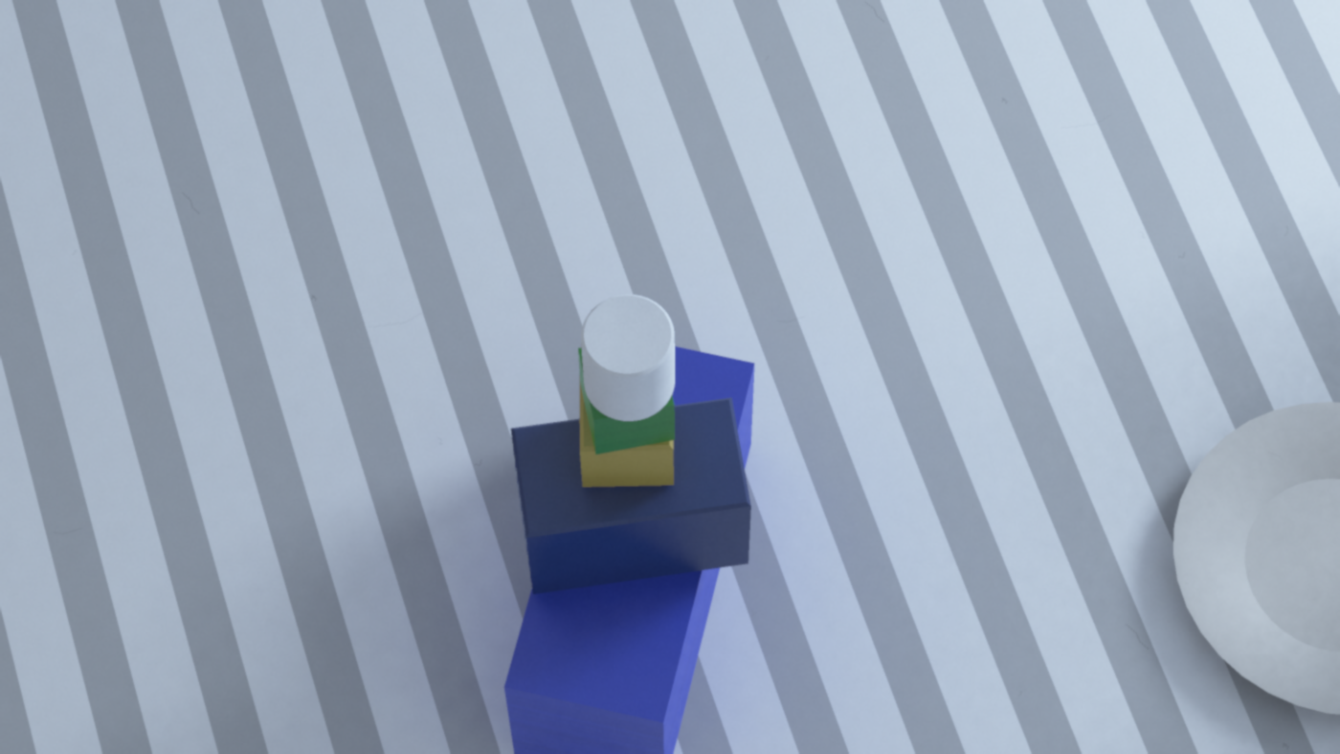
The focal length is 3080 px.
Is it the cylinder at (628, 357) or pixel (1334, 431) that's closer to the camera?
cylinder at (628, 357)
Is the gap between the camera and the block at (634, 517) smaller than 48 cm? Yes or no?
No.
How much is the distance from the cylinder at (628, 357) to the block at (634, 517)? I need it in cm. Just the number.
10
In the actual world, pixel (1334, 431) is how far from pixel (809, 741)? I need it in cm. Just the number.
26
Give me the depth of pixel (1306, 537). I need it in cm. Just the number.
130
